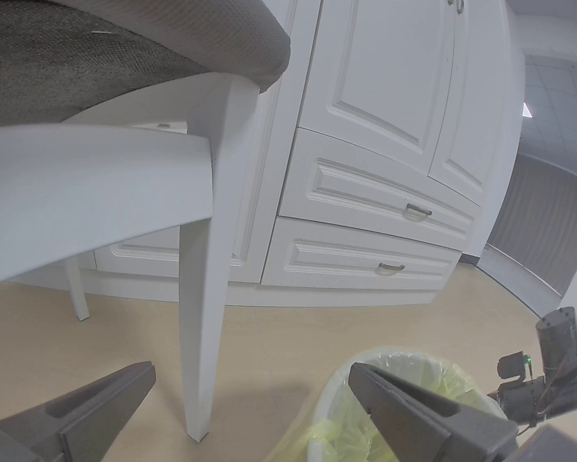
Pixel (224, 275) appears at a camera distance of 12.8 centimetres.
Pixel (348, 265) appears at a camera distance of 58.7 centimetres.
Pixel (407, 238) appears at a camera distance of 61.4 centimetres.
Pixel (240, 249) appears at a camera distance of 47.2 centimetres.
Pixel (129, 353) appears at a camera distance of 30.3 centimetres.
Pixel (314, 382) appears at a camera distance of 38.1 centimetres.
